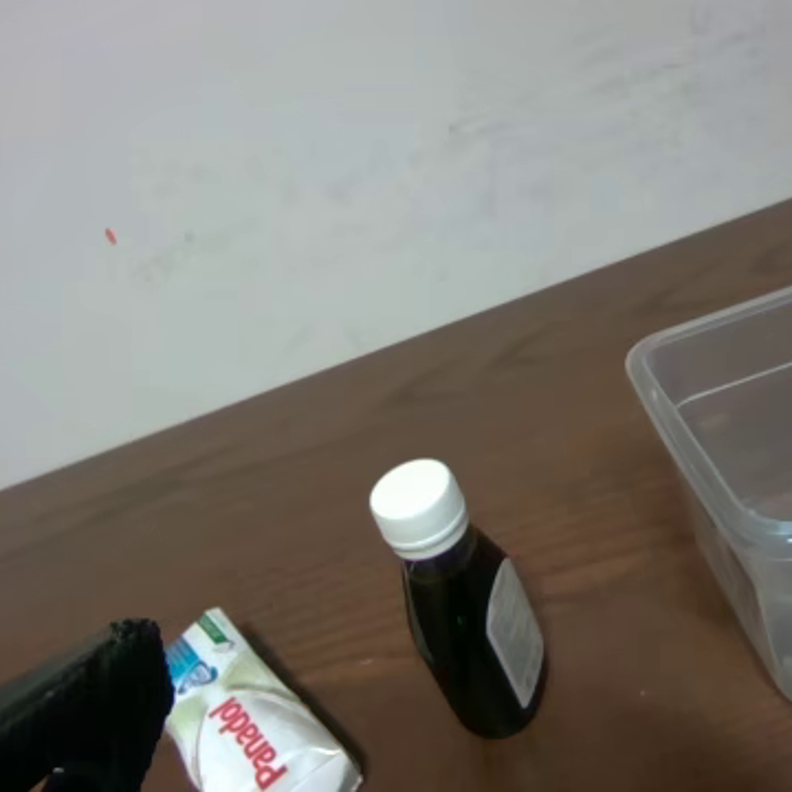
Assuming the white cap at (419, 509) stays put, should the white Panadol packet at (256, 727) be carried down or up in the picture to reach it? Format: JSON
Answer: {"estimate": "up"}
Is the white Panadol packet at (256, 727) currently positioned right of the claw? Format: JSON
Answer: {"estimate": false}
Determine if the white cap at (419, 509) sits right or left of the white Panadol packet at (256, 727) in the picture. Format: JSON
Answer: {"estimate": "right"}
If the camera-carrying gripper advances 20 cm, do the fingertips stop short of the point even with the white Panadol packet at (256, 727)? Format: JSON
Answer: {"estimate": false}
